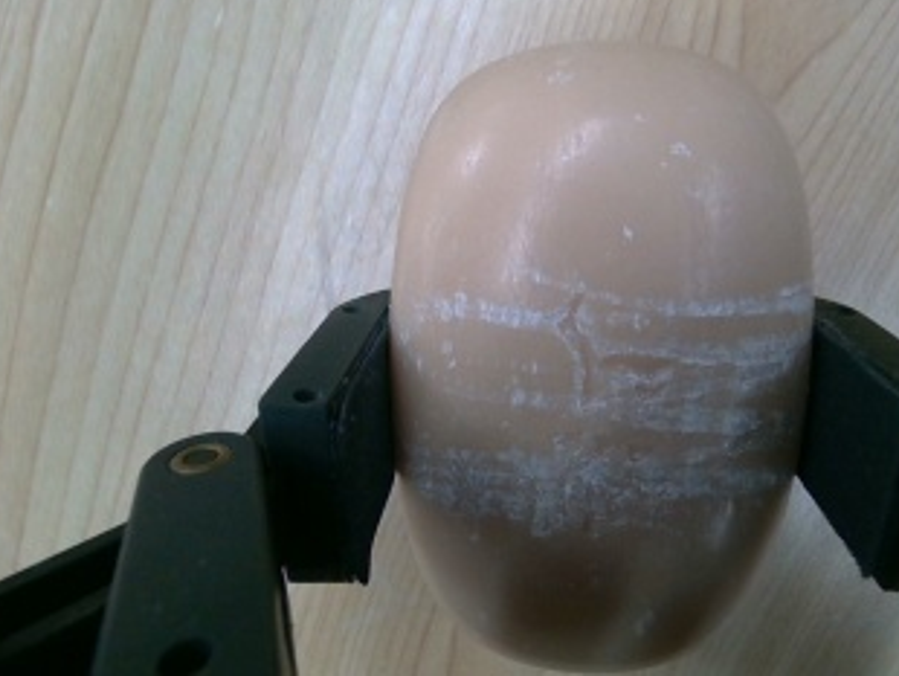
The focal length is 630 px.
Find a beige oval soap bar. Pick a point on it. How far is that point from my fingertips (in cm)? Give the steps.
Where the fingertips would meet: pixel (582, 364), depth ≈ 11.2 cm
Beige oval soap bar: pixel (604, 271), depth ≈ 7.4 cm
Forward = object depth − fingertip depth = 7.4 − 11.2 = -3.8 cm
Right of the fingertips ≈ -0.1 cm
Down from the fingertips ≈ -1.3 cm
Distance = √(forward² + right² + down²) = √((-3.8)² + (-0.1)² + (-1.3)²) = 4.0 cm
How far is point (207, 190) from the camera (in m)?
0.119
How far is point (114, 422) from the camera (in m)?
0.129
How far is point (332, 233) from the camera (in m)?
0.119
